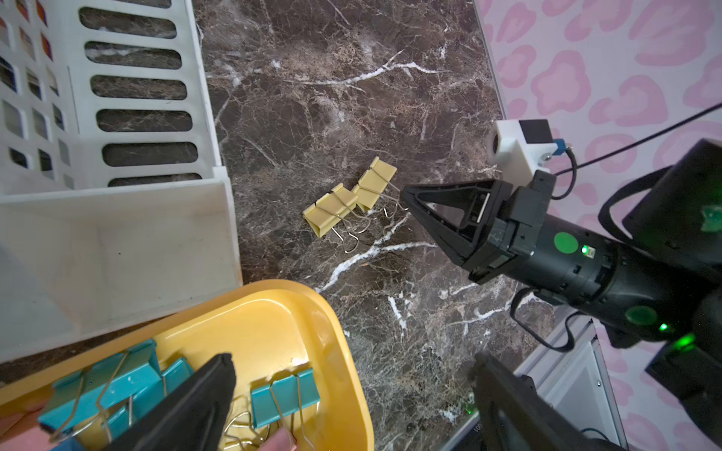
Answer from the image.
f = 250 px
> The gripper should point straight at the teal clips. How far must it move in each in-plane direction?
Roughly 5.4 centimetres left and 11.9 centimetres down.
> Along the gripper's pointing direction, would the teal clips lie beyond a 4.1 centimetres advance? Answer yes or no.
yes
